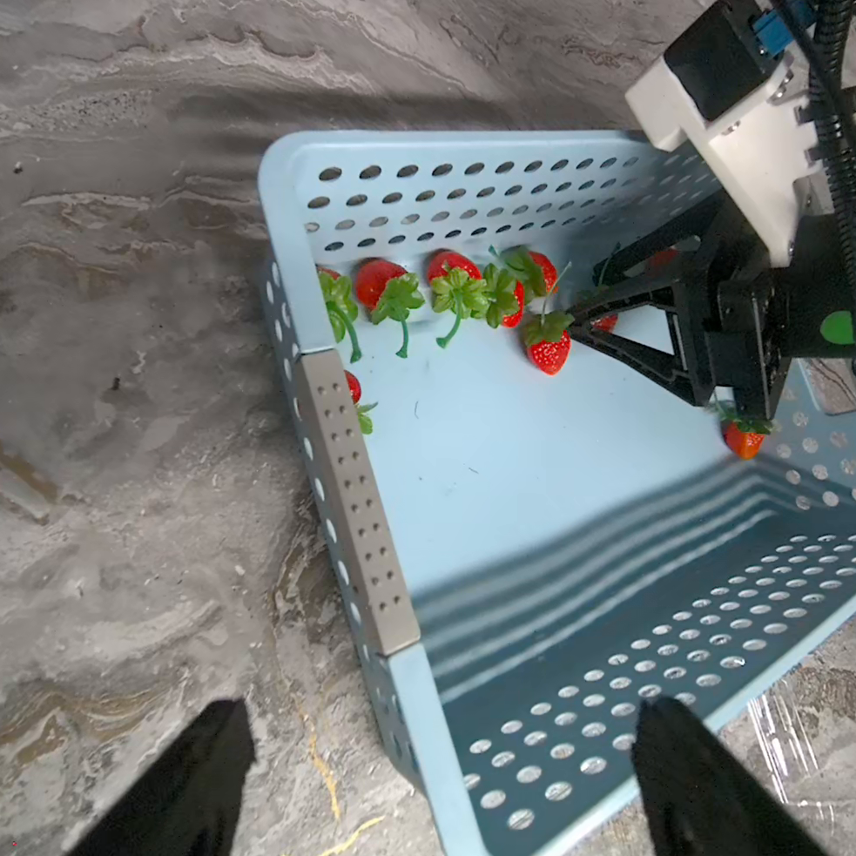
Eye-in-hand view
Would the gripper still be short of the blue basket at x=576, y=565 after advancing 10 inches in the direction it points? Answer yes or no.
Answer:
No.
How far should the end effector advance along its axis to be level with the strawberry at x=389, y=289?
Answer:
~0.189 metres.
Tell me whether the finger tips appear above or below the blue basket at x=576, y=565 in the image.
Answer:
Below.
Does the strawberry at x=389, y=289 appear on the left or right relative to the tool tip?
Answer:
Left.
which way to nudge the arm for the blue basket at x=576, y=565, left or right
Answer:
Right.
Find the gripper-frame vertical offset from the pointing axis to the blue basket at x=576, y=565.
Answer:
0.109 metres down.
